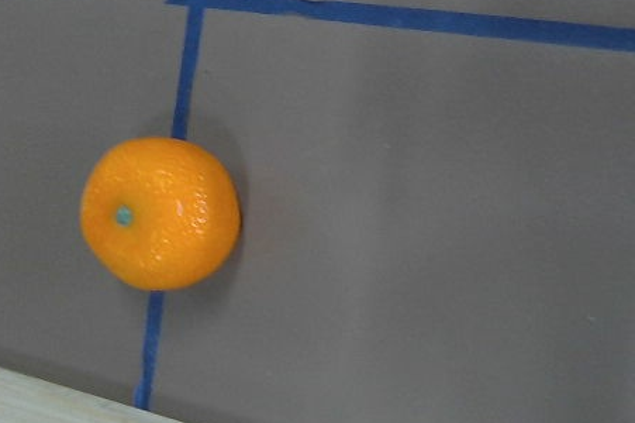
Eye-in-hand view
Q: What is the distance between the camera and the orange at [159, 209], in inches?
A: I'd estimate 11.8 in.
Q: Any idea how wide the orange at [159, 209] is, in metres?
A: About 0.074 m, judging by the image.
